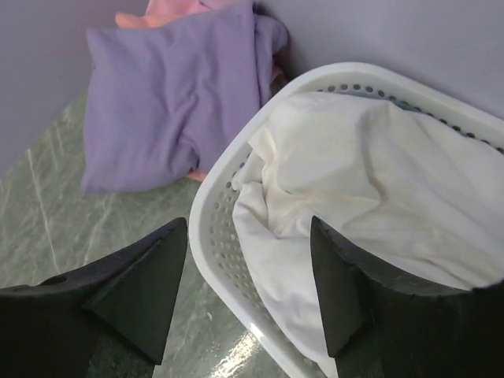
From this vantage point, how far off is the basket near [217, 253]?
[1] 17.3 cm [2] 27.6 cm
[2] 27.6 cm
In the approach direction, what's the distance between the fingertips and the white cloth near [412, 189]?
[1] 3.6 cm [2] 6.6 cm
[2] 6.6 cm
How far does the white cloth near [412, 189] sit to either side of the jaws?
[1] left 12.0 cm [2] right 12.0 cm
[2] right 12.0 cm
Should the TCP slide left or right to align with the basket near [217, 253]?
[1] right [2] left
[2] left
